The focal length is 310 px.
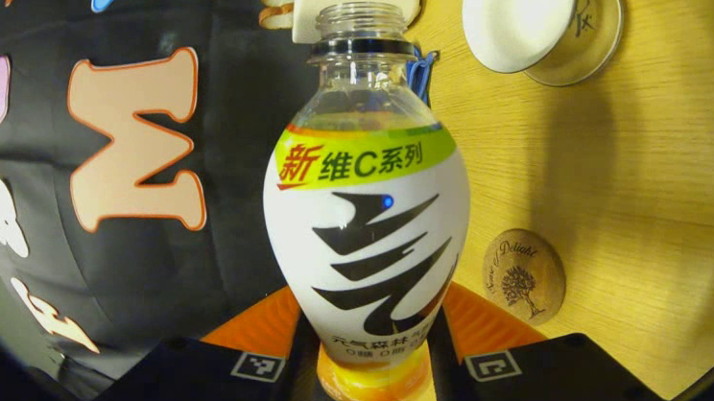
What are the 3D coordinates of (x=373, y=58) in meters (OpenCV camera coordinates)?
(0.004, -0.042, 0.073)

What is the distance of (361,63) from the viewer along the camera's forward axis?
0.241 ft

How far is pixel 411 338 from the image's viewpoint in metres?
0.091

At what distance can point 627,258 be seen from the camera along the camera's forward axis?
0.139 meters

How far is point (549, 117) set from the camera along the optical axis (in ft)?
0.640

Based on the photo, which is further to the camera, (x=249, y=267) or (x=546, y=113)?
(x=249, y=267)

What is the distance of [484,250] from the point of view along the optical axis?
30.2 cm

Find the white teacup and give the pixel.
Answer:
(518, 0)

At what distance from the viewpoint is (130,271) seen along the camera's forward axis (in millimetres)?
576

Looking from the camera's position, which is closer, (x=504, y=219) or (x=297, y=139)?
(x=297, y=139)

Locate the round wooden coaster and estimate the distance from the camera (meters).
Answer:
(524, 277), 0.234 meters

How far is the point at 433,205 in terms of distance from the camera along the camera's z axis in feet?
0.224

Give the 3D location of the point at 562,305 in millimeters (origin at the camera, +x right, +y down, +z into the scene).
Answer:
(161, 106, 196)

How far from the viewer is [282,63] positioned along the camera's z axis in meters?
0.563

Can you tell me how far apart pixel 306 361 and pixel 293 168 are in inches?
2.73

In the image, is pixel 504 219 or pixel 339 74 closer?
pixel 339 74

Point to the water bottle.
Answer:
[366, 222]

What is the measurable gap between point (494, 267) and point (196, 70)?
0.624 meters

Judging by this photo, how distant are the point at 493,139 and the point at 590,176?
0.385 feet

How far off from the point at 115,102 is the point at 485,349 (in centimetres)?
69.7
